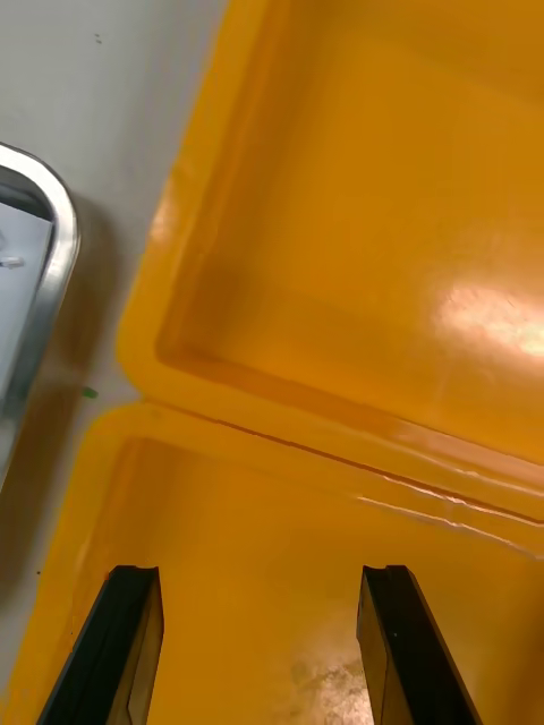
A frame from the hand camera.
- between the spot at (240, 508) and the spot at (214, 393) which is further from camera
= spot at (240, 508)
- I need to know which of the spot at (204, 614) and the spot at (24, 414) is farther from the camera.
= spot at (204, 614)
- From this vantage point, how far off is the spot at (201, 330) (cm)? Number only.
= 25.1
- Is the spot at (485, 308) in excess of 12 cm from the lens? Return a boolean.
= true
